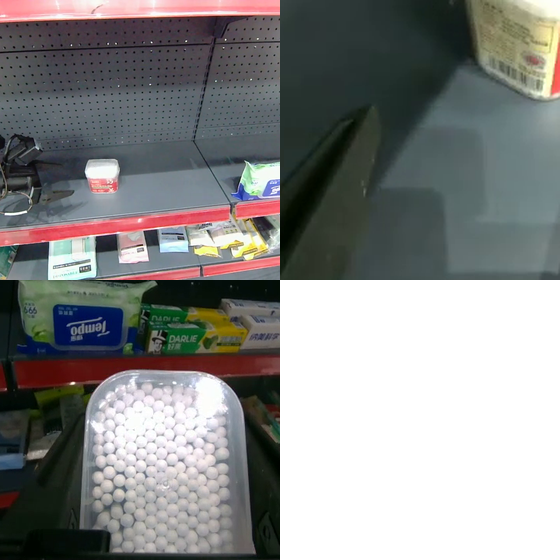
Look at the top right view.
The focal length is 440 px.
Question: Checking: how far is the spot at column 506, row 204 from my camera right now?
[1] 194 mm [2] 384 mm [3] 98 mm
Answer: 1

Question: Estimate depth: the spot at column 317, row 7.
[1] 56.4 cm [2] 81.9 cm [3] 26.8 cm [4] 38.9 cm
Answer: 3

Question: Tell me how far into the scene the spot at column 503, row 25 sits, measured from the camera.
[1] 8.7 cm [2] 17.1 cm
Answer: 2

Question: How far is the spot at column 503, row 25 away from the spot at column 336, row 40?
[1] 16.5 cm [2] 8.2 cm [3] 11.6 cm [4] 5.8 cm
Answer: 3

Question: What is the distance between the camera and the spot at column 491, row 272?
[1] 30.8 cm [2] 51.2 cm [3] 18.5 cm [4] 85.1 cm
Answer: 3

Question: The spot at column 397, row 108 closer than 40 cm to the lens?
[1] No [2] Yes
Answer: 2

